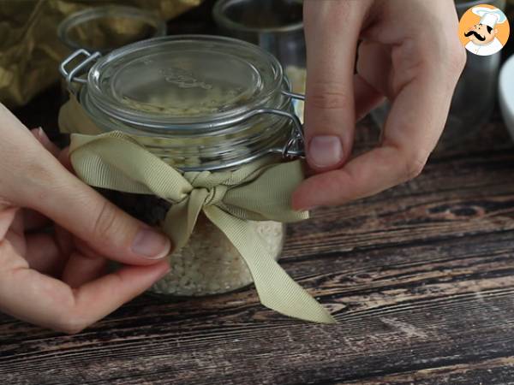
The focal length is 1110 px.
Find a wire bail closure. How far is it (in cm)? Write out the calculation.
Position in the image: (285, 151)
Endpoints: (61, 62), (302, 133)
Apparent size = sqrt((302 - 61)^2 + (133 - 62)^2) = 251 px
True size ≈ 13.0 cm
Depth = focal length * true size / apparent size = 1110 * 13.0 / 251 = 57.5 cm
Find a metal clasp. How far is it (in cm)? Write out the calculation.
Position in the image: (79, 67)
Endpoints: (64, 77), (99, 52)
Apparent size = sqrt((99 - 64)^2 + (77 - 52)^2) = 43 px
True size ≈ 2.3 cm
Depth = focal length * true size / apparent size = 1110 * 2.3 / 43 = 59.4 cm
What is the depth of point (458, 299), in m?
0.617
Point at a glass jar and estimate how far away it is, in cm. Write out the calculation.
Position in the image: (194, 133)
Endpoints: (160, 38), (245, 284)
Apparent size = sqrt((245 - 160)^2 + (284 - 38)^2) = 260 px
True size ≈ 13.7 cm
Depth = focal length * true size / apparent size = 1110 * 13.7 / 260 = 58.5 cm
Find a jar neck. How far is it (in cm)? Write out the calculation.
Position in the image: (212, 140)
Endpoints: (97, 125), (290, 137)
Apparent size = sqrt((290 - 97)^2 + (137 - 125)^2) = 193 px
True size ≈ 9.8 cm
Depth = focal length * true size / apparent size = 1110 * 9.8 / 193 = 56.4 cm
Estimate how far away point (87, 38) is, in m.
0.758
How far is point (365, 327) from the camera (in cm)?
59.7
